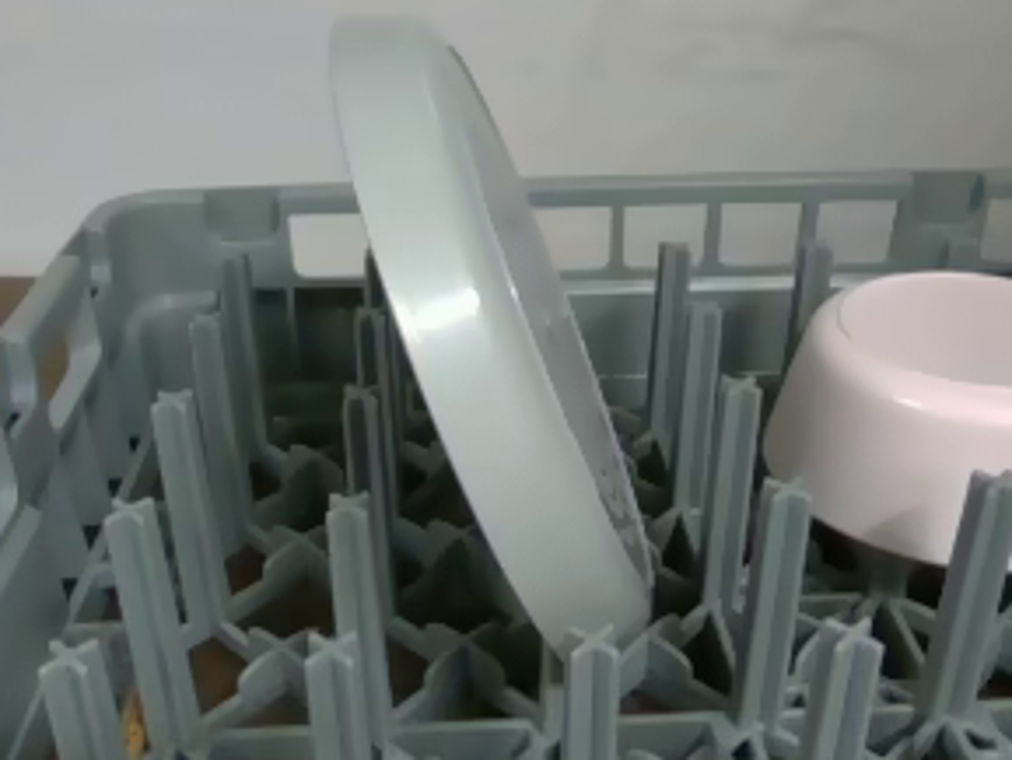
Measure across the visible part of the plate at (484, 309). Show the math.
Actual span ~ 15.0 cm
Edge pixels: (367, 18), (605, 628)
Span in pixels = sqrt((605 - 367)**2 + (628 - 18)**2) = 655 px
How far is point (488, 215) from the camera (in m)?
0.240
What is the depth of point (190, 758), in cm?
30.8
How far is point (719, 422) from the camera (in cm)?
33.3
